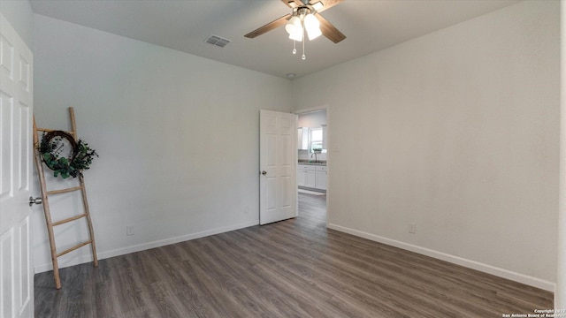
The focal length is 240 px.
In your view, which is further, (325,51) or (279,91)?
(279,91)

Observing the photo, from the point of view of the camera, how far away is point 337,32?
7.49 ft

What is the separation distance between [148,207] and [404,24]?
407cm

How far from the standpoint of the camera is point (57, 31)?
2.77 metres

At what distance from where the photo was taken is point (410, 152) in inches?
131

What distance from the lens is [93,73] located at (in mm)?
2980

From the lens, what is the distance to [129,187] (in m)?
3.22

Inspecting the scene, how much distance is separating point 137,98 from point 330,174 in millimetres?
3217

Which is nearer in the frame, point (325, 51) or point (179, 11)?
point (179, 11)

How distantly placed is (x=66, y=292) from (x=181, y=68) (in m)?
3.02

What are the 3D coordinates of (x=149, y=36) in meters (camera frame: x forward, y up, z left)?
(3.16, 1.60, 1.75)

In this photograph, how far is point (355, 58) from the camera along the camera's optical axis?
391cm

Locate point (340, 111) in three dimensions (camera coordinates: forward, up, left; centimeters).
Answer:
(418, 82, -100)

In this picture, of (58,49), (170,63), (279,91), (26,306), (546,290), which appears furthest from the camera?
(279,91)

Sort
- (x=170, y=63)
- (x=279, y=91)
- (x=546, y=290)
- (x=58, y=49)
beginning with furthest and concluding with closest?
(x=279, y=91) > (x=170, y=63) > (x=58, y=49) > (x=546, y=290)

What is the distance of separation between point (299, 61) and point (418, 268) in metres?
3.42

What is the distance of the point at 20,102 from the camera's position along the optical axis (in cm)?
161

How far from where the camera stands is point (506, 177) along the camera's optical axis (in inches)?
102

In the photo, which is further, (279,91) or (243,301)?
(279,91)

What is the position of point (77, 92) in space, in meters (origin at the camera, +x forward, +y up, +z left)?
(2.88, 0.80, 2.46)

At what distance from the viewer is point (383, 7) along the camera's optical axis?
255 centimetres

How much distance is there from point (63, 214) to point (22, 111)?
1.69 meters

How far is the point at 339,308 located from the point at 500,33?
3.29 meters
